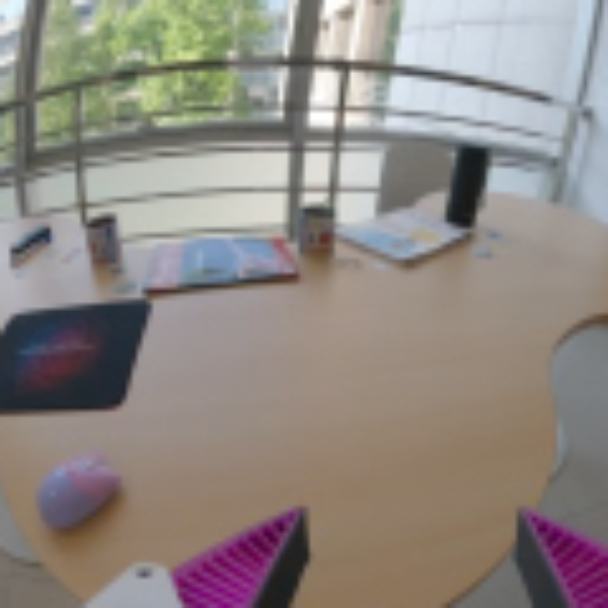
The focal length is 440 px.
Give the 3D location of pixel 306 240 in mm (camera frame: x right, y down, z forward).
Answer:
(2, -121, 848)

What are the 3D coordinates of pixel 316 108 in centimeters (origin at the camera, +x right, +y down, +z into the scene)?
(1.7, -92.1, 196.1)

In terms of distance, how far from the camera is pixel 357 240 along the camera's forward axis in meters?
0.918

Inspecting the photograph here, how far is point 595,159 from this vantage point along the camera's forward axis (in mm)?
1988

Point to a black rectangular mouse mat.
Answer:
(58, 352)

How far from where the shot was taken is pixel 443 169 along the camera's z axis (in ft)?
5.895

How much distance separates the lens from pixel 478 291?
2.516ft

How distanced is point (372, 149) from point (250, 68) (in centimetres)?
73.6

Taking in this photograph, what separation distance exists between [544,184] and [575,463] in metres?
1.736

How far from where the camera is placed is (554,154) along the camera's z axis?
221.4 centimetres

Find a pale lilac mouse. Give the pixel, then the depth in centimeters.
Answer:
(78, 499), 35.5 centimeters

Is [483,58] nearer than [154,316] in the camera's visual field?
No

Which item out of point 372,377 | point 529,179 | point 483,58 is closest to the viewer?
point 372,377

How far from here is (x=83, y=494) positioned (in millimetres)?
360

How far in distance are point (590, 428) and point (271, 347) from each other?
1.507 meters

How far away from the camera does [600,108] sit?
1.880m

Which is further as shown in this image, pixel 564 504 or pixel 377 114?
pixel 377 114

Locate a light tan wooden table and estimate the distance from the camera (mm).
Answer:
(326, 397), 522 mm

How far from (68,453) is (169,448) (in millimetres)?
131

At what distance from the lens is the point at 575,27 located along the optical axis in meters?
1.909
